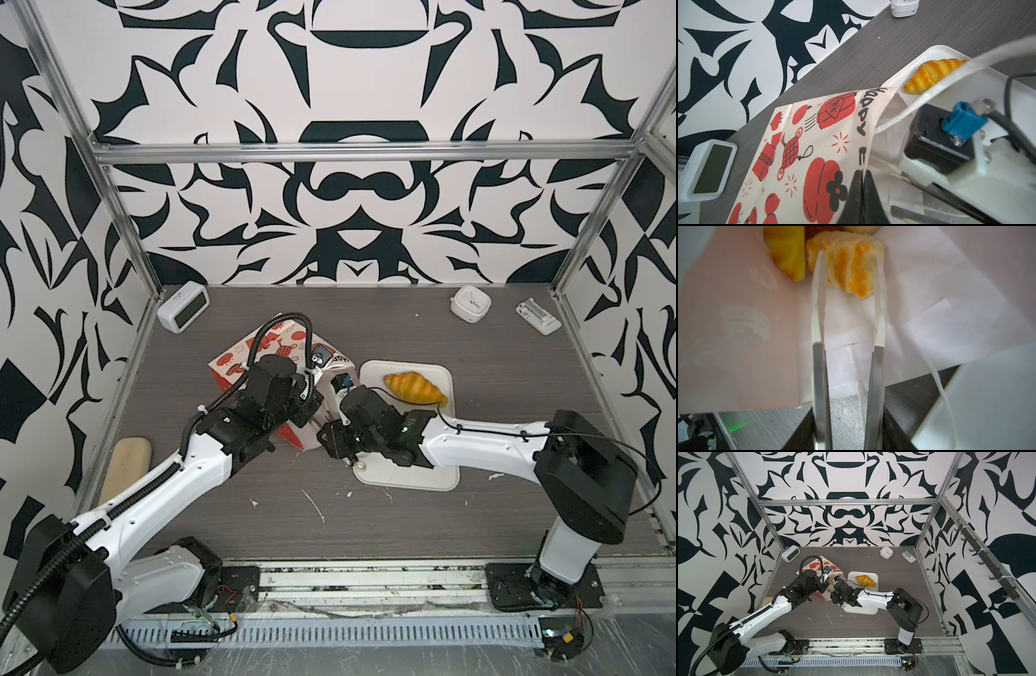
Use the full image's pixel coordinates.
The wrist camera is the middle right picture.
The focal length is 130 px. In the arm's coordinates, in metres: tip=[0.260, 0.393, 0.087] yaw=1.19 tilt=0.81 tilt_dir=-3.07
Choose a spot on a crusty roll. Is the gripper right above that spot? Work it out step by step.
Crusty roll: pixel (846, 268)
Where the gripper would land: (847, 410)
Offset right in the picture ~ -0.007 m
Offset up in the picture ~ 0.131 m
Picture right, in the arm's axes = (cos(yaw), sin(yaw)) = (cos(1.19), sin(1.19)) = (0.372, 0.928)
Picture up, in the arm's axes = (-sin(yaw), cos(yaw)) = (-0.928, 0.372)
Move = offset right * picture right + offset up * picture up = -0.007 * (0.372, 0.928) + 0.131 * (-0.928, 0.372) = (-0.124, 0.042) m
Goal = tip + move = (0.260, 0.393) + (-0.124, 0.042) = (0.136, 0.435) m
Length of the move = sqrt((-0.124)**2 + 0.042**2) = 0.131 m
Lined up (within 0.02 m)? 0.131 >= 0.02, so no
